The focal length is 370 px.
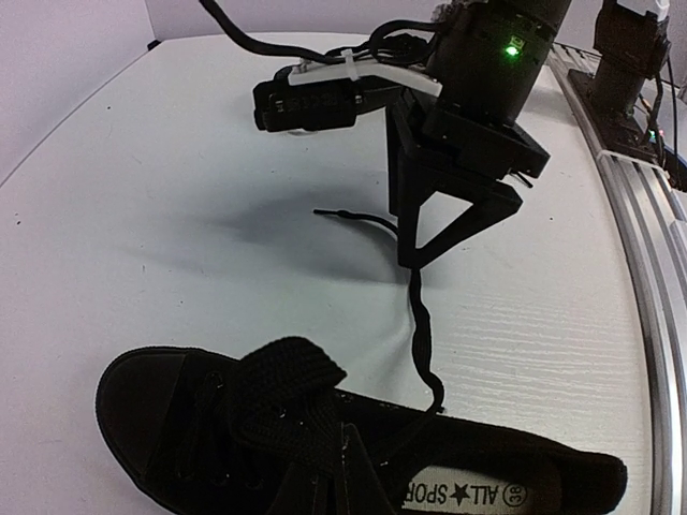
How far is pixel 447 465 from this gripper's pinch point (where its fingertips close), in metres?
0.09

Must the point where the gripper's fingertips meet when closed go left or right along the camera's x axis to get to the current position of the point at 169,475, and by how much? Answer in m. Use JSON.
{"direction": "left", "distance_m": 0.075}

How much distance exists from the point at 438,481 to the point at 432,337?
0.286ft

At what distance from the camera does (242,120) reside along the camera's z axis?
1.199 ft

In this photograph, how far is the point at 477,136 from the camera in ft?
0.48

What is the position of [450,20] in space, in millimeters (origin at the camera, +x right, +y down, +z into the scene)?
(55, -109, 144)

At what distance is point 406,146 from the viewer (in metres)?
0.16

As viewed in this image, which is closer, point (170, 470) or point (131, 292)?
point (170, 470)

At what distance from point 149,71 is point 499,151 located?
1.861ft

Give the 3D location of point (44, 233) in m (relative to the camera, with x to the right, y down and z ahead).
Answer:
(-0.286, -0.017, 0.282)

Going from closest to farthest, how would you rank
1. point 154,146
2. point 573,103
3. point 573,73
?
point 154,146 → point 573,103 → point 573,73

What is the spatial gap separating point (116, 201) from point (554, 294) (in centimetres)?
37.4

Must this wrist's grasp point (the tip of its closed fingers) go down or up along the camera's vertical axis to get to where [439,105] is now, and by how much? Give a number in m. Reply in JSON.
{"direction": "up", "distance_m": 0.116}

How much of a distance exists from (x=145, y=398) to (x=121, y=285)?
4.82 inches

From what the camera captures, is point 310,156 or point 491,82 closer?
point 491,82

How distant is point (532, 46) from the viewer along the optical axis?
0.444ft

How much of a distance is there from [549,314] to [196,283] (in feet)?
0.79

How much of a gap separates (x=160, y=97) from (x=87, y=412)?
0.40 meters

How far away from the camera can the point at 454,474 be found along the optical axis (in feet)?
0.47

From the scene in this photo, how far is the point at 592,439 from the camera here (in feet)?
0.52

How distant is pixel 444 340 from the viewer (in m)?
0.21

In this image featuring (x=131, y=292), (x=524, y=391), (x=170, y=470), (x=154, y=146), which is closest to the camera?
(x=170, y=470)

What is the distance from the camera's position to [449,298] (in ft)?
0.74

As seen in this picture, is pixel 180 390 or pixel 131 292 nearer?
pixel 180 390

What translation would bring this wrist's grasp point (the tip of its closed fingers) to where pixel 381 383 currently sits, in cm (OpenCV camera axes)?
(2.6, 2.2, 10.1)

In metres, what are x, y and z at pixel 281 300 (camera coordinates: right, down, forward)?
(-0.034, 0.032, 0.230)

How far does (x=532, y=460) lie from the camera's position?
13.7 centimetres
